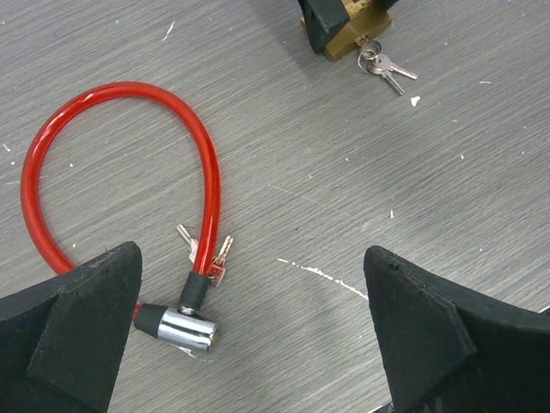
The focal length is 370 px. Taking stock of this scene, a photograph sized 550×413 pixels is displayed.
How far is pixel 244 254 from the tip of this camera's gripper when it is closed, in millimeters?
147

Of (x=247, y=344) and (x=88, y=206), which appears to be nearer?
(x=247, y=344)

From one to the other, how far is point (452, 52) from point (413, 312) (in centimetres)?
31.8

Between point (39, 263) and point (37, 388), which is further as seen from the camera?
point (39, 263)

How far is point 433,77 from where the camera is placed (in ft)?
1.10

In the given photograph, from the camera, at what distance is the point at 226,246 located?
0.29 m

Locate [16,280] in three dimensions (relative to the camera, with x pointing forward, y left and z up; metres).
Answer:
(0.291, 0.211, -0.061)

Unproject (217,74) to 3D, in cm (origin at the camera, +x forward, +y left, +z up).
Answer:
(34.2, 5.3, 12.2)

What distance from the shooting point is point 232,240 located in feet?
0.97

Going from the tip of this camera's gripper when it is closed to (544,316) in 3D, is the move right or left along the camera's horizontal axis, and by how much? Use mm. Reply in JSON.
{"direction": "right", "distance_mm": 68}

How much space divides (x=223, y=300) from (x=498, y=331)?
0.773ft

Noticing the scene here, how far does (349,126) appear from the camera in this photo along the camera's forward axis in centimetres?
32.4

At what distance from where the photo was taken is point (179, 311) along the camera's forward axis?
266 mm

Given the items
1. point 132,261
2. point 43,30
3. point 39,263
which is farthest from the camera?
point 43,30

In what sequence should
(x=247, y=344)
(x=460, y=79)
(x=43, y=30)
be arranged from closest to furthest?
(x=247, y=344), (x=460, y=79), (x=43, y=30)

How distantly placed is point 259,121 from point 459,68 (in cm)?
18.5

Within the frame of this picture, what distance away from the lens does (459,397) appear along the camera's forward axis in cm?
8.1

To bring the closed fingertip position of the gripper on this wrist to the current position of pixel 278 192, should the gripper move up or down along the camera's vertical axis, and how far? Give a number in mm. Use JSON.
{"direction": "up", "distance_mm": 30}

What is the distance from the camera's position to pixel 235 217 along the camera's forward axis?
0.992 ft

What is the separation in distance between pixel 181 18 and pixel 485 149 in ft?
1.00

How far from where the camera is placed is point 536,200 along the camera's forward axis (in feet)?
0.99

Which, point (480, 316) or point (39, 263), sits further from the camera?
point (39, 263)

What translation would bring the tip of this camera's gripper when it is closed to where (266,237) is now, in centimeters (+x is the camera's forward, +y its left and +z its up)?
(14.8, -0.3, -0.6)

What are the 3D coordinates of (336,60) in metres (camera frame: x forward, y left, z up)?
(0.342, -0.056, 0.133)

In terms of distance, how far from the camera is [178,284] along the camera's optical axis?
288 millimetres

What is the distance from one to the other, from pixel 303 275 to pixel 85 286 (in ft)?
0.68

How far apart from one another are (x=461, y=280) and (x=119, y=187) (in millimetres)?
285
